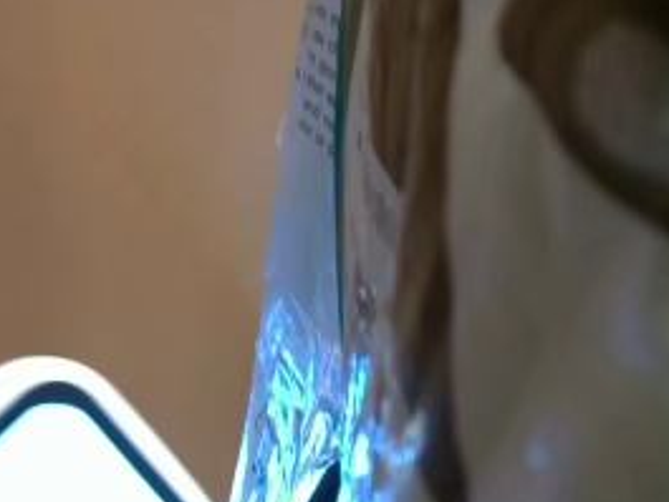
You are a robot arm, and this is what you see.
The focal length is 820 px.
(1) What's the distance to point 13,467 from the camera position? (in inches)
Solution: 8.3
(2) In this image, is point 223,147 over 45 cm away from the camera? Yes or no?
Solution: No
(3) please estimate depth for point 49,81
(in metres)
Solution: 0.263
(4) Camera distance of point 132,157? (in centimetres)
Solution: 26.5
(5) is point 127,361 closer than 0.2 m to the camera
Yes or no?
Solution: No
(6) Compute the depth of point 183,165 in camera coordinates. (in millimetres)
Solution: 262
